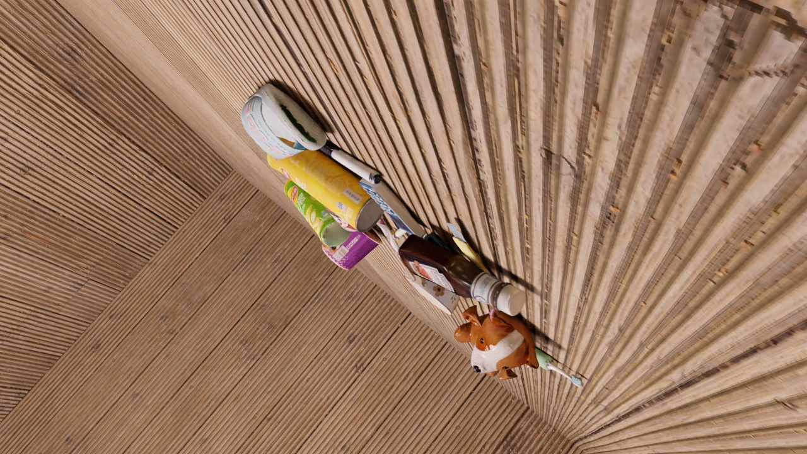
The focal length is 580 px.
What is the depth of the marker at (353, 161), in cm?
82.8
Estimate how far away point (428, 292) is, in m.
1.04
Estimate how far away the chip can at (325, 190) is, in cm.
94.7
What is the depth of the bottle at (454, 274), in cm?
79.5
